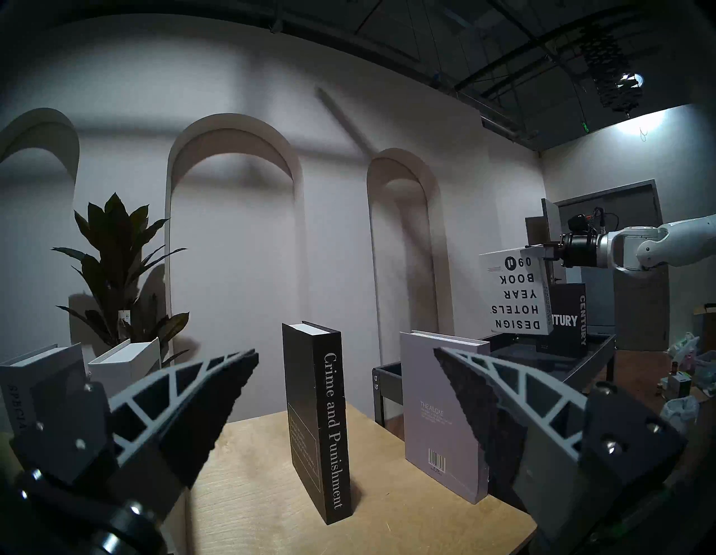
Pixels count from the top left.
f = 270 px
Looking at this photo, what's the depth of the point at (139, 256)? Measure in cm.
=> 124.6 cm.
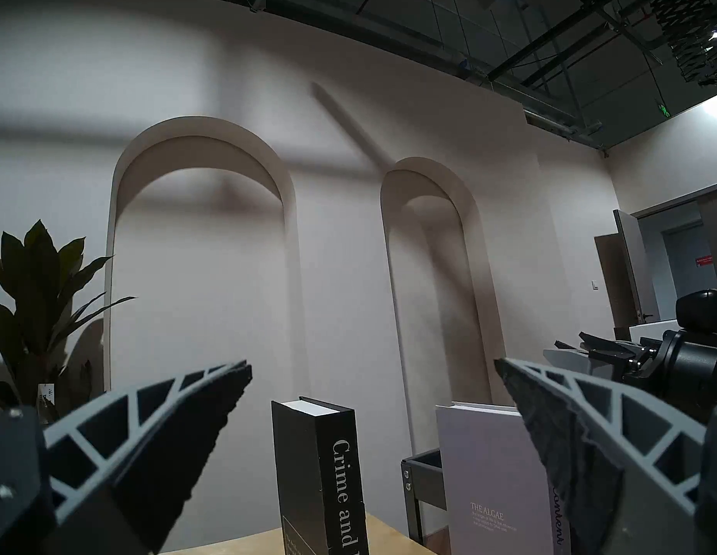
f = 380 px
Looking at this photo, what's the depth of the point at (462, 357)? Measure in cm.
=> 234.7 cm.
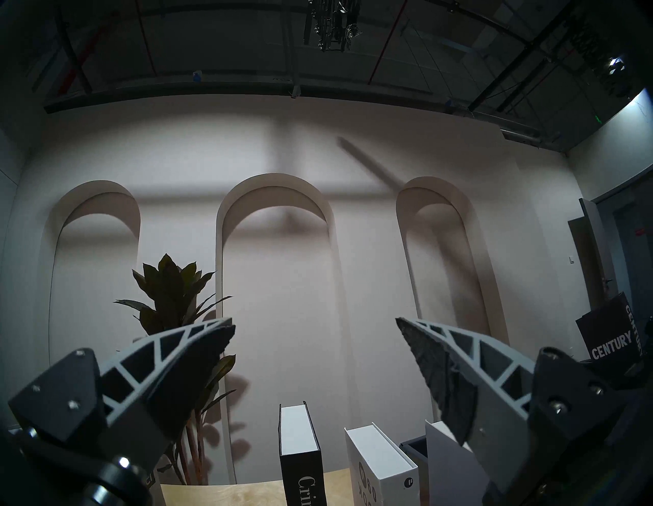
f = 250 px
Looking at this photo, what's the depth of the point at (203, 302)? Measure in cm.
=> 135.0 cm.
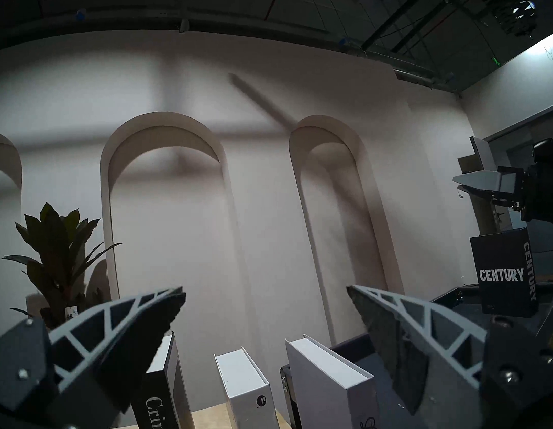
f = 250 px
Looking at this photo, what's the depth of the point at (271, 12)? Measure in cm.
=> 361.0 cm.
